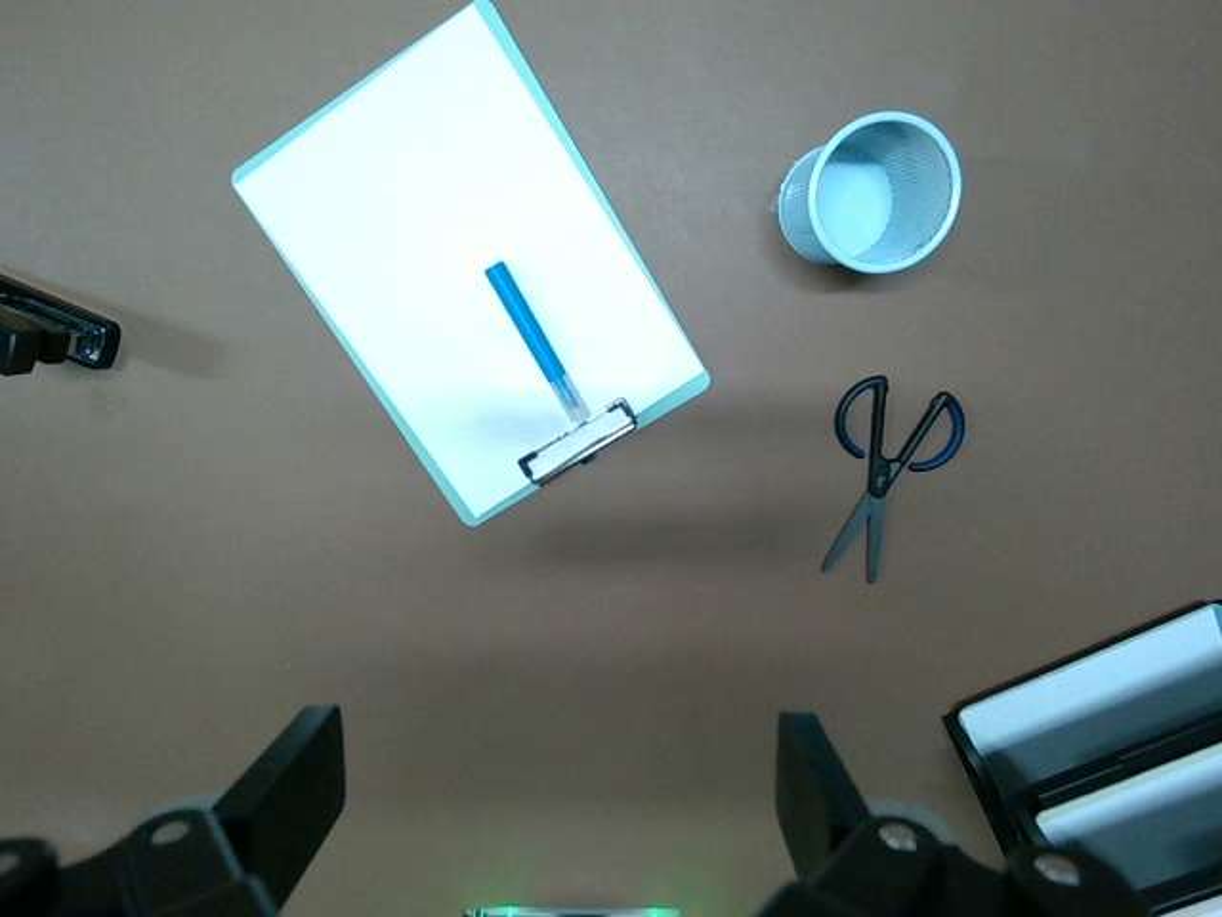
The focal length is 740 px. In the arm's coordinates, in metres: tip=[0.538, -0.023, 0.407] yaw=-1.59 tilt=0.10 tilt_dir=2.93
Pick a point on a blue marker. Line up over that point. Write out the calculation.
Blue marker: pixel (499, 276)
Where the gripper would land: (605, 429)
Offset right in the image ~ -0.073 m
Offset up in the image ~ 0.113 m
Image right, in the arm's axes = (cos(yaw), sin(yaw)) = (cos(-1.59), sin(-1.59)) = (-0.019, -1.000)
Image up, in the arm's axes = (-sin(yaw), cos(yaw)) = (1.000, -0.019)
Move = offset right * image right + offset up * image up = -0.073 * (-0.019, -1.000) + 0.113 * (1.000, -0.019) = (0.114, 0.071) m
New position = tip + move = (0.538, -0.023) + (0.114, 0.071) = (0.652, 0.048) m
Length of the move = sqrt(0.114**2 + 0.071**2) = 0.134 m
Lined up to begin with (within 0.02 m)? 0.134 >= 0.02, so no
